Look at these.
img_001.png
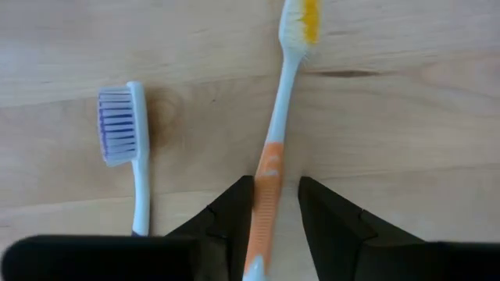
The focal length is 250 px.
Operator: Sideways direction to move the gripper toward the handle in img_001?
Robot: Left.
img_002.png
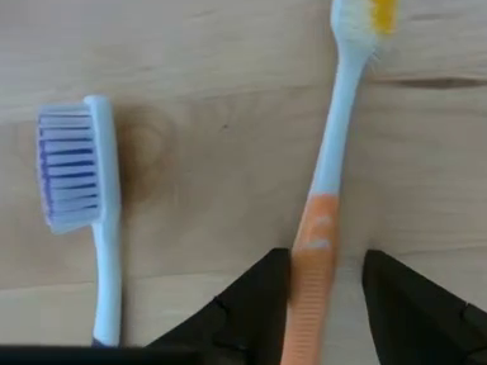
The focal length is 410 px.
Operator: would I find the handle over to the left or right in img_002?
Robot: Left.
